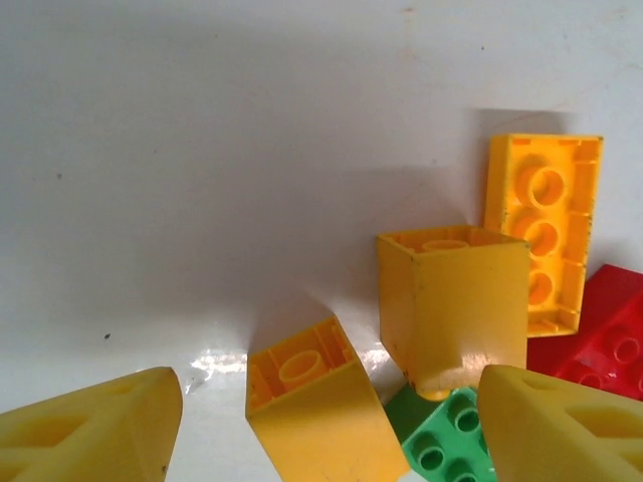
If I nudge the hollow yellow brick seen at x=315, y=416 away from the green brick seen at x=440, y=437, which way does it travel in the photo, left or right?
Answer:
Left.
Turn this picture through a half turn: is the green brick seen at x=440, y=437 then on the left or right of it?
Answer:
Left.
